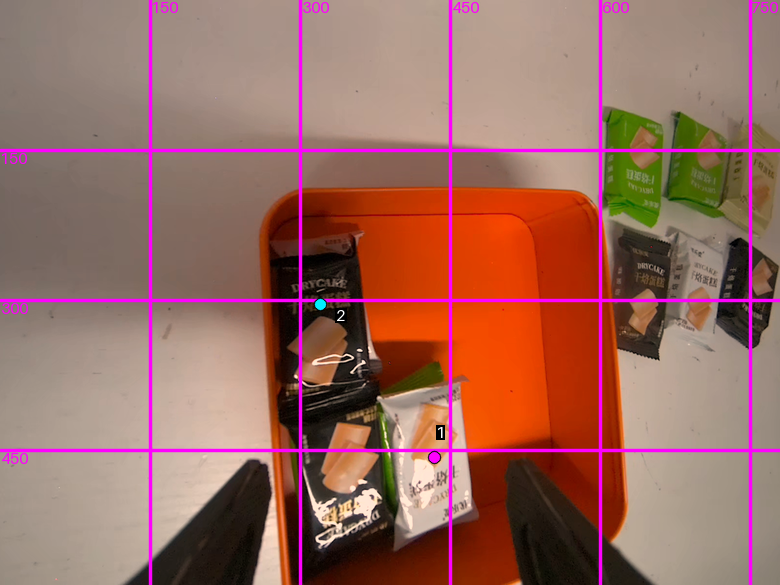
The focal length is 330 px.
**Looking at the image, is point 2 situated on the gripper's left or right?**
Looks like left.

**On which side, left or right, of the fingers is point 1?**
Right, I think.

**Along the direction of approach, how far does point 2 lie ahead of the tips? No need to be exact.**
Approx. 8 centimetres.

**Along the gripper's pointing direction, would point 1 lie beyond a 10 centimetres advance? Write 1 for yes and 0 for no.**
0

